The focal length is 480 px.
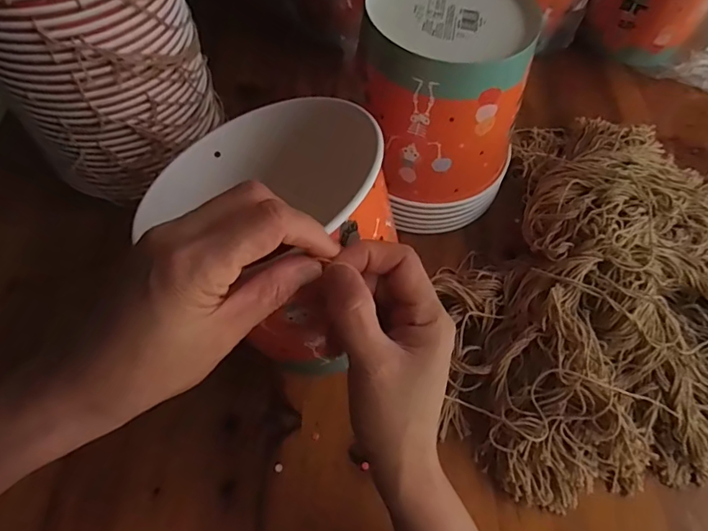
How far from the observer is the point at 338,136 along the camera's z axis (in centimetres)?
35.6

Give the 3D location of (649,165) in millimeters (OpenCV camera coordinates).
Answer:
(271, -91, 432)

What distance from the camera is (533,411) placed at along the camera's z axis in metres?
0.344

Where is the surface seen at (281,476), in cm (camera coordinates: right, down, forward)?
(-5.3, 15.5, 35.4)

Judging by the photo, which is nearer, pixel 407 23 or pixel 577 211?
pixel 407 23

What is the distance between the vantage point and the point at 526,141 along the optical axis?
52.1 centimetres

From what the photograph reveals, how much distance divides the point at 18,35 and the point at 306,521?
1.242ft

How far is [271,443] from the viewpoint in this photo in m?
0.364

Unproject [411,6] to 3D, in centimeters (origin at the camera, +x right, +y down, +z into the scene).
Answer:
(4.4, -19.5, 36.4)

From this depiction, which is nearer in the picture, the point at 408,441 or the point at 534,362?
the point at 408,441

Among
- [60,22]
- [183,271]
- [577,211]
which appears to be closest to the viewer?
[183,271]

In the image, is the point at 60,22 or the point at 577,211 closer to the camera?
the point at 60,22

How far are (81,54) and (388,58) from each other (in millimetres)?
211

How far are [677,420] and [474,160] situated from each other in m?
0.249

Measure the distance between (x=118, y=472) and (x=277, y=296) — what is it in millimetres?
224

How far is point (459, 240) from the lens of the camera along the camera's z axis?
1.521 ft

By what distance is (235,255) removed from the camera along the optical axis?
201 mm

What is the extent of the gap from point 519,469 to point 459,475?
4.4cm

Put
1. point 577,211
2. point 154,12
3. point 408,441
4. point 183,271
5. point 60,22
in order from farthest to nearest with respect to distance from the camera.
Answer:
point 577,211 > point 154,12 > point 60,22 > point 408,441 > point 183,271

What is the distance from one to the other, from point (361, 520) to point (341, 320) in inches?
7.40

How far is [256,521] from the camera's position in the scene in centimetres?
33.9

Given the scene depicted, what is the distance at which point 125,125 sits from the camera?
0.399 metres

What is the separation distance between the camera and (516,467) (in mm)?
340
